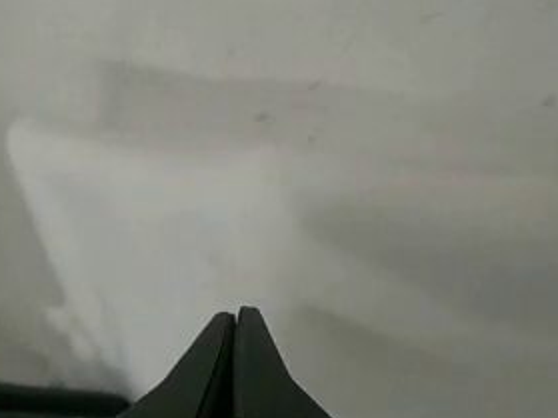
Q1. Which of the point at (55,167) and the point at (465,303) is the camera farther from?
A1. point at (55,167)

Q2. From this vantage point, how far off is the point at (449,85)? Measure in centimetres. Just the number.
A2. 16.9

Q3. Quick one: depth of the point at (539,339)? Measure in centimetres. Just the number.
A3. 16.0

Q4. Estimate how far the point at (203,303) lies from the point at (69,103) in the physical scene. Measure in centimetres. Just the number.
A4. 8.4

